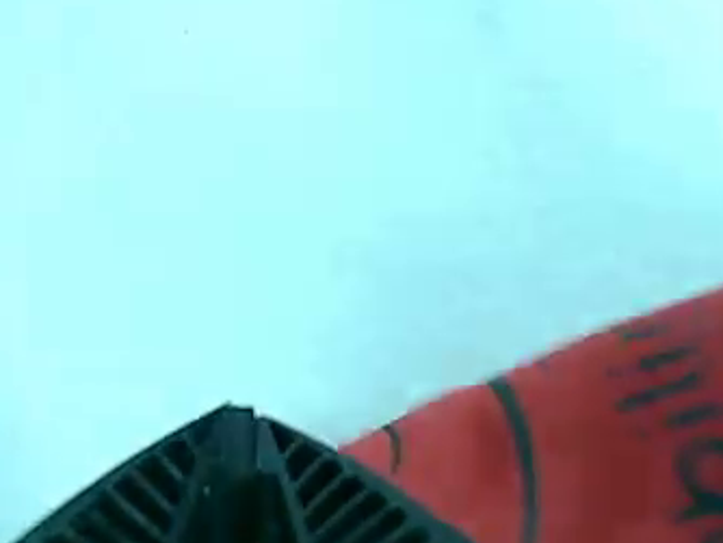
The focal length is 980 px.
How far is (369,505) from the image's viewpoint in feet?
0.353

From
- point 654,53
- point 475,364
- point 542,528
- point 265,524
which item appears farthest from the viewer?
point 654,53

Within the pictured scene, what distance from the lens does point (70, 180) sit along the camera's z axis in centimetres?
22.4

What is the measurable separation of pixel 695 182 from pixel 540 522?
10.2 centimetres

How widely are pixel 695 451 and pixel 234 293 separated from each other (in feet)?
0.328

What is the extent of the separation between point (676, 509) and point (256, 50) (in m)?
0.143

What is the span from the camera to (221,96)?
23.8cm

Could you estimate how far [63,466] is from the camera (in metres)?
0.198

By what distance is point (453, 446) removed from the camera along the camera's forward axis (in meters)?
0.188

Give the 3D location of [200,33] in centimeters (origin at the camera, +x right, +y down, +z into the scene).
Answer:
(-4.1, -6.0, 24.4)

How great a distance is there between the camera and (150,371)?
0.683 ft

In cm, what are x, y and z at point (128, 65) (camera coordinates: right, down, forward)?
(-5.7, -5.1, 23.8)

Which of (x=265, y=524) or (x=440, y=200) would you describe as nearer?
(x=265, y=524)

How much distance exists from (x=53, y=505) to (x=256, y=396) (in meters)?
0.047

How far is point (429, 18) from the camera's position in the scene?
253mm

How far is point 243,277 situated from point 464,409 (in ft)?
0.196

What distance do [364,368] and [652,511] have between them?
0.065 metres

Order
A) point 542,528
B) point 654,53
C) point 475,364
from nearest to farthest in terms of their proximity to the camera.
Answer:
point 542,528, point 475,364, point 654,53

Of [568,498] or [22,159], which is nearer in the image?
[568,498]

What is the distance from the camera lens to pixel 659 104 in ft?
0.820

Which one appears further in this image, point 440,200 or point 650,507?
point 440,200

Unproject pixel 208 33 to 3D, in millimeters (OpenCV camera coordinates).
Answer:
(-38, -60, 244)

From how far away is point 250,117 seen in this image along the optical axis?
0.236 m
